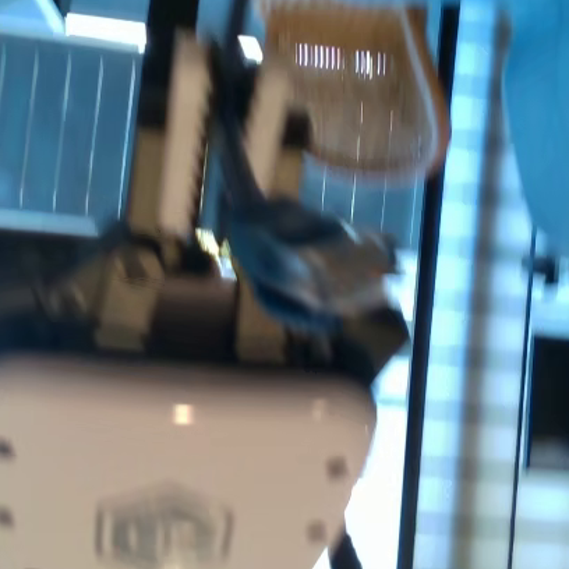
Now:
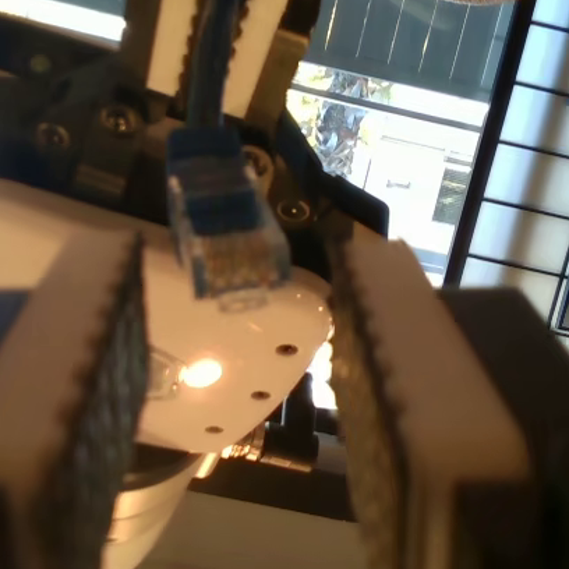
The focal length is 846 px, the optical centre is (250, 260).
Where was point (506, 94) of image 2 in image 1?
[432, 263]
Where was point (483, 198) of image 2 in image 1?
[428, 363]
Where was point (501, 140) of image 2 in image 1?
[435, 306]
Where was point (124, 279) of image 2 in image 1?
moved
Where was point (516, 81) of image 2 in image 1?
[439, 251]
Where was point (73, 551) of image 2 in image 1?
on the gripper
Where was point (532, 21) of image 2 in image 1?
[444, 193]
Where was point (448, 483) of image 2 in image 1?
on the gripper
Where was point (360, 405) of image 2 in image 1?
on the gripper
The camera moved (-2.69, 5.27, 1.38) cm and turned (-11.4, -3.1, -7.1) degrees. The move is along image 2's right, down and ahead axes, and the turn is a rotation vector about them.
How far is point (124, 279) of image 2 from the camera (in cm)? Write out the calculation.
Same point in image 1: it moved, so can't triangulate
Depth ≈ 11.1 cm
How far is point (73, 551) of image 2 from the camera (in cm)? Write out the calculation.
Same point in image 1: it moves with the camera, so can't triangulate
Depth ≈ 7.1 cm
